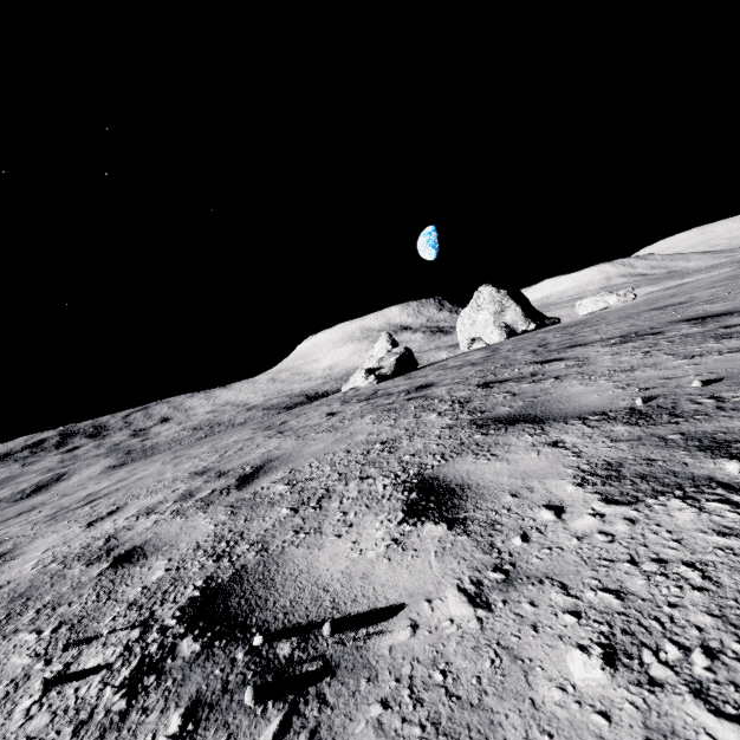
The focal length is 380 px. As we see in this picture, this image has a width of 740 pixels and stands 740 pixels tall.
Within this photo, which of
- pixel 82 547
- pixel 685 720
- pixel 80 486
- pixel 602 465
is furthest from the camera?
pixel 80 486

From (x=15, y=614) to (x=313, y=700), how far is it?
2.16 meters

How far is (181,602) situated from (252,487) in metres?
1.56

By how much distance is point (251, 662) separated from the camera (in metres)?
1.16

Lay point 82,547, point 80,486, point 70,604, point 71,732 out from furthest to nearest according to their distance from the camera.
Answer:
point 80,486
point 82,547
point 70,604
point 71,732

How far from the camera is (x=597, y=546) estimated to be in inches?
46.4

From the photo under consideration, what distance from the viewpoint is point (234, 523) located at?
246cm

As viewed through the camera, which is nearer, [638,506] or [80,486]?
[638,506]

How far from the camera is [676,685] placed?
73 cm

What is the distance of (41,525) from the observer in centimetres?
508

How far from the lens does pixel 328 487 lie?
2592 millimetres

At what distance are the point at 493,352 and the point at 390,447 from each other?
29.7 ft

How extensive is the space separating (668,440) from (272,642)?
71.4 inches

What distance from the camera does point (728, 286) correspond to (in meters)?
8.09

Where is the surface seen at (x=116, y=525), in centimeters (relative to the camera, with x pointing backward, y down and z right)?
(-352, 146, -236)

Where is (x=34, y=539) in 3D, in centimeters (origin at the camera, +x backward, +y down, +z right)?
(-425, 192, -376)

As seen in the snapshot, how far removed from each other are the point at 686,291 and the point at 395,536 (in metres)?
13.6

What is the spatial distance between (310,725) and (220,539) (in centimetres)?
155

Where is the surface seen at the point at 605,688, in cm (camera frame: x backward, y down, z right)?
(-77, 65, 48)

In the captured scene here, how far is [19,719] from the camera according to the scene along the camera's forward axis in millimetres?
1217

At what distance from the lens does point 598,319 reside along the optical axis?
1095cm

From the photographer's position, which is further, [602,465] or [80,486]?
[80,486]

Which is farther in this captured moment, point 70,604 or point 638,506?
point 70,604
